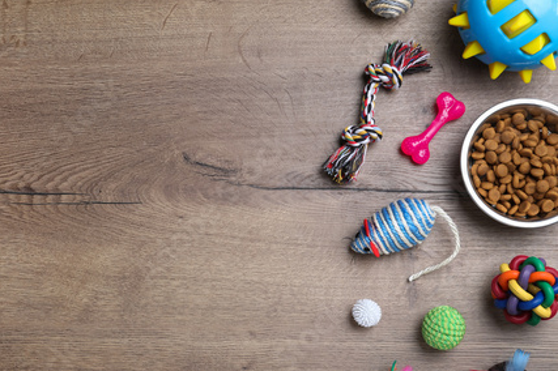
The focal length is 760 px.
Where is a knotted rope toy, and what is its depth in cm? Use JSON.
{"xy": [367, 127], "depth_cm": 70.3}
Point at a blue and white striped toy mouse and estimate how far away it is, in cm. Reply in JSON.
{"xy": [403, 230], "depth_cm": 68.3}
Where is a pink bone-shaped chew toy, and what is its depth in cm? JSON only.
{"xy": [435, 126], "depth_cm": 71.1}
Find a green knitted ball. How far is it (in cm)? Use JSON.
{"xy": [443, 328], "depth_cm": 69.1}
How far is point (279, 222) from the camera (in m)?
0.73
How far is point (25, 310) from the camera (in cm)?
73.6
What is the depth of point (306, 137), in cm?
72.7
